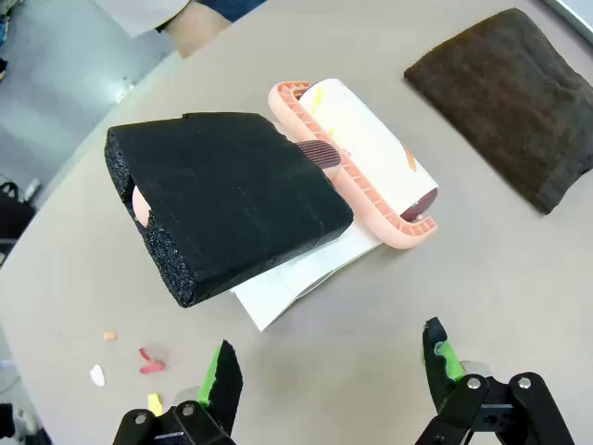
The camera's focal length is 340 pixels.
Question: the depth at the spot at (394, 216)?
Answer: 0.182 m

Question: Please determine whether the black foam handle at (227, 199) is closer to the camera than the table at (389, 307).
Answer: yep

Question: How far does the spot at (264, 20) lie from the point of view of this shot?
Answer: 0.290 m

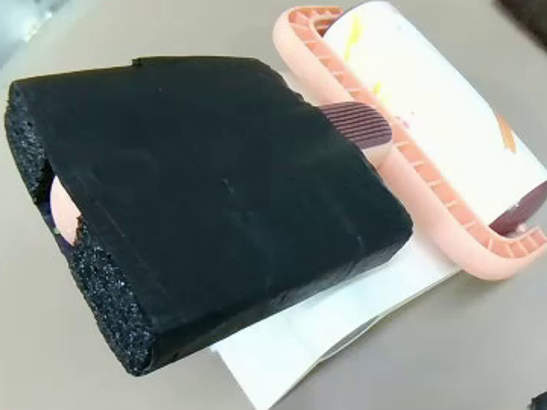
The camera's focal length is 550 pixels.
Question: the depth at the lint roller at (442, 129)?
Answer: 0.189 m

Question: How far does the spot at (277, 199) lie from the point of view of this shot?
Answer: 0.128 m

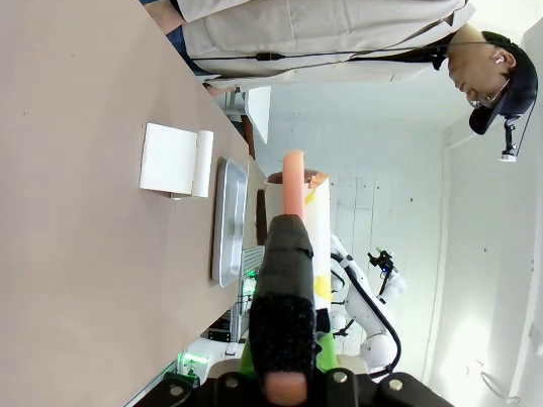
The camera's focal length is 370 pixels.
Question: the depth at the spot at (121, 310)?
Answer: 0.484 m

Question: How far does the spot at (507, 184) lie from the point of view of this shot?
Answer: 2.465 m

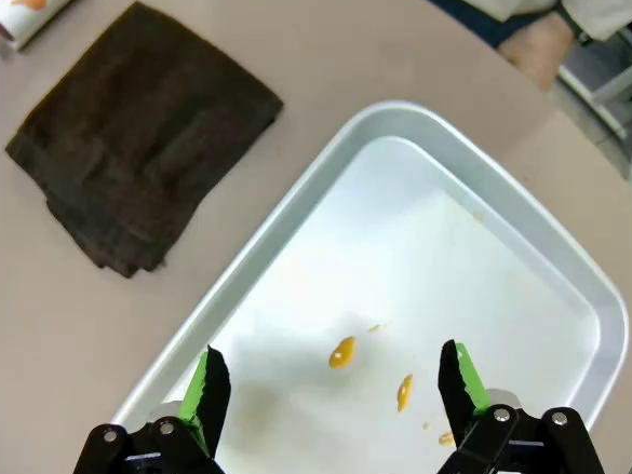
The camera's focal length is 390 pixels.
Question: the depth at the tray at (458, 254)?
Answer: 0.266 m

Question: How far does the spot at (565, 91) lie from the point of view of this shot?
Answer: 1.145 m

